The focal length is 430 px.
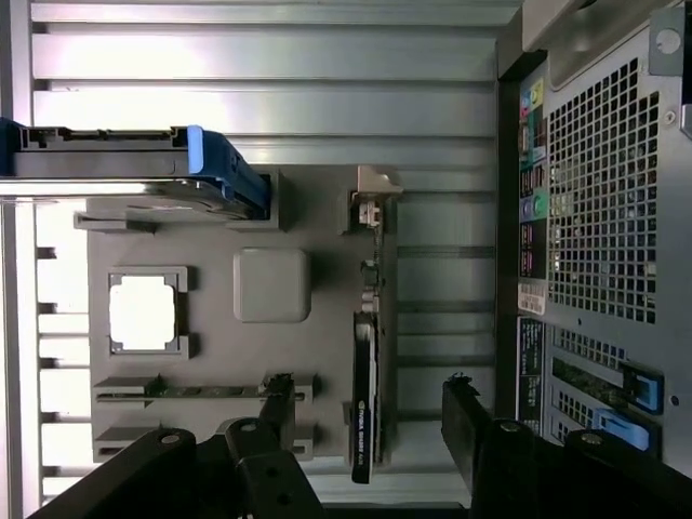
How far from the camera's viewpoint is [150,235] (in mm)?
299

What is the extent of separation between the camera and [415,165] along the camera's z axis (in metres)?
0.307

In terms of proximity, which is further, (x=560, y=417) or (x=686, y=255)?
(x=560, y=417)

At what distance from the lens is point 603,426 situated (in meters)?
0.188

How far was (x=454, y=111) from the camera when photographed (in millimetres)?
305

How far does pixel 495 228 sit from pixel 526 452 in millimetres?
224

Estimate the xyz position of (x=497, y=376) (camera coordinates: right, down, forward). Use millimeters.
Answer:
(107, 78, 297)

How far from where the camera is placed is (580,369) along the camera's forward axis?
0.235 m

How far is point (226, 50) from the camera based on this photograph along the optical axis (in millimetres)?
305

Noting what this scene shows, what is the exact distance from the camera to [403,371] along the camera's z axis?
12.27 inches

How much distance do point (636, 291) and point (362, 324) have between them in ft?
0.421

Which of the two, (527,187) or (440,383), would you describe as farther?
(440,383)

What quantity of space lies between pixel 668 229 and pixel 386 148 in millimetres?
187

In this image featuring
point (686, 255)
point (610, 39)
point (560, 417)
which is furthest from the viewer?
point (560, 417)

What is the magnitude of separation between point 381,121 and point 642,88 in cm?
16.7

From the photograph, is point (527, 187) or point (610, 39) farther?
point (527, 187)

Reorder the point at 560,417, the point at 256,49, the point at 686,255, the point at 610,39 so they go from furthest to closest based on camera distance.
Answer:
1. the point at 256,49
2. the point at 560,417
3. the point at 610,39
4. the point at 686,255

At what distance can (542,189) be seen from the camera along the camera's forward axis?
0.260 metres

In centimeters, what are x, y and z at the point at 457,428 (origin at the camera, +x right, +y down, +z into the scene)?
(3.3, 4.8, 12.4)

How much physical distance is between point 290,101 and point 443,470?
0.293 meters

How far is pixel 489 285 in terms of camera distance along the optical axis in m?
0.309

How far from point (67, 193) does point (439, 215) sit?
229 millimetres

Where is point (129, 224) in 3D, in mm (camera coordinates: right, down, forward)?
(-135, -25, 265)
